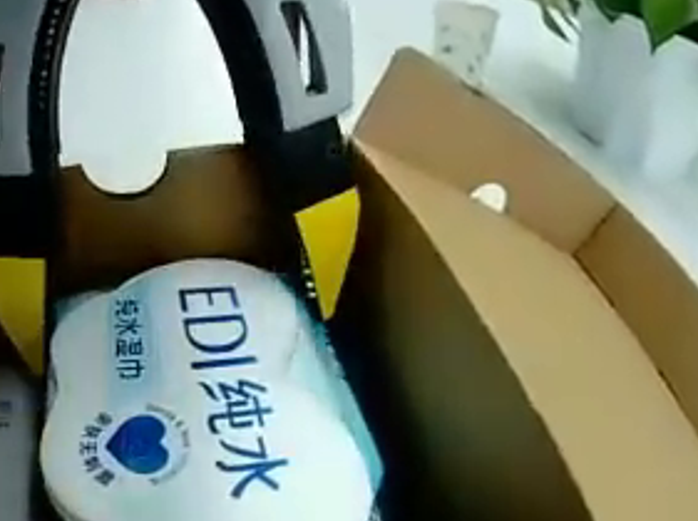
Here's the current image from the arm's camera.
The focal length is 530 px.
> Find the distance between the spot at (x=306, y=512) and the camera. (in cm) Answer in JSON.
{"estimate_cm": 9.4}
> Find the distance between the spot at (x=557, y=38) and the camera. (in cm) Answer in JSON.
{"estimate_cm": 84.3}
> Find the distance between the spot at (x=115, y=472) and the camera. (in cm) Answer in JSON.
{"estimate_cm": 9.3}
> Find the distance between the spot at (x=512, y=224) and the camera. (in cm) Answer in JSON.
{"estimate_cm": 21.6}
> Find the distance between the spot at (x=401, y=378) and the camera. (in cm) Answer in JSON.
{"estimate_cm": 14.5}
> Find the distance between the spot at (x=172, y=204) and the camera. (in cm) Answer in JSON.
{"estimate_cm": 16.4}
